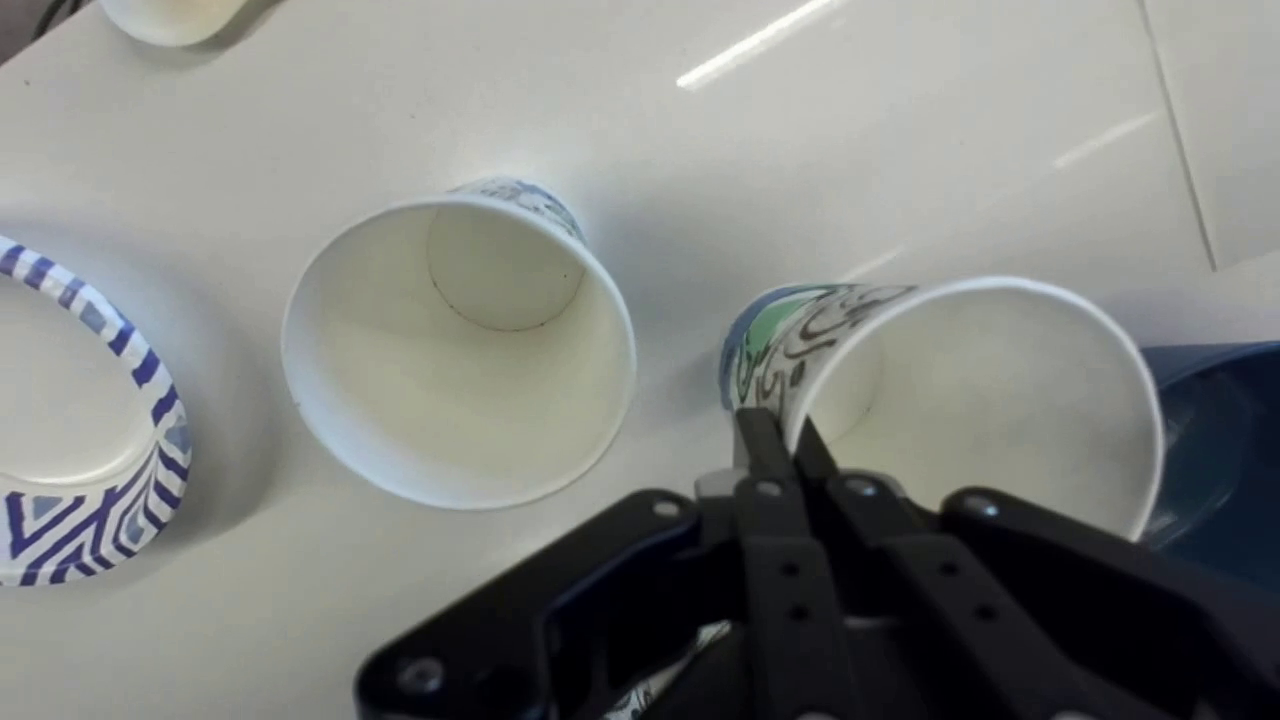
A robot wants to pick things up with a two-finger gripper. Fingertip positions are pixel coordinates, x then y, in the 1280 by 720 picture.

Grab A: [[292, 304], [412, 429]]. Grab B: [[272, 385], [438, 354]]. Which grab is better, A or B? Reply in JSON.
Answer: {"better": "B", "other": "finger_hits_object"}

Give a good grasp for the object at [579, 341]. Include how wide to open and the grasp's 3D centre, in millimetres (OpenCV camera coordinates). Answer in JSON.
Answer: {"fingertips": [[489, 140], [496, 225]], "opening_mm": 22, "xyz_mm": [-40, -48, 196]}

